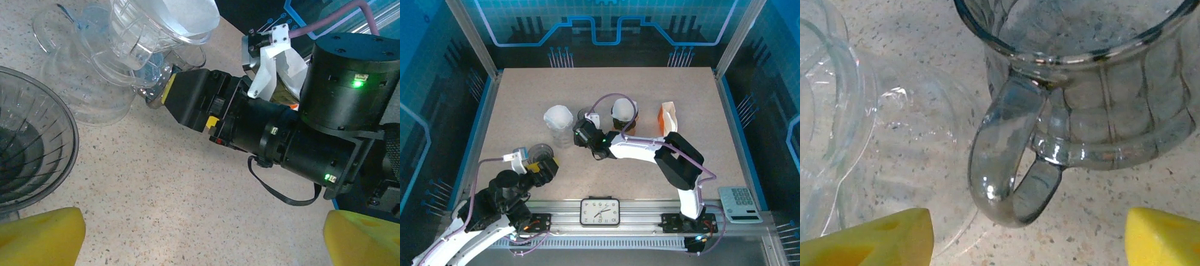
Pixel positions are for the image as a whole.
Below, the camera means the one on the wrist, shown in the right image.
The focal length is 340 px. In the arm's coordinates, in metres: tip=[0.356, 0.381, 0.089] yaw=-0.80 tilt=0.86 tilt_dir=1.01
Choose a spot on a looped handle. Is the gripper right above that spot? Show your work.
Looped handle: pixel (1000, 143)
Spot straight below the gripper: (1071, 227)
Error right in the picture: about -0.006 m
Error up in the picture: about 0.023 m
Picture right, in the arm's axes = (cos(yaw), sin(yaw)) = (cos(-0.80), sin(-0.80)) = (0.697, -0.717)
Picture up, in the arm's axes = (-sin(yaw), cos(yaw)) = (0.717, 0.697)
Move = error right * picture right + error up * picture up = -0.006 * (0.697, -0.717) + 0.023 * (0.717, 0.697) = (0.012, 0.020) m
Goal = tip + move = (0.356, 0.381) + (0.012, 0.020) = (0.368, 0.401) m
Distance to move = sqrt(0.012^2 + 0.020^2) = 0.023 m
Lined up (within 0.02 m)? 0.023 >= 0.02, so no
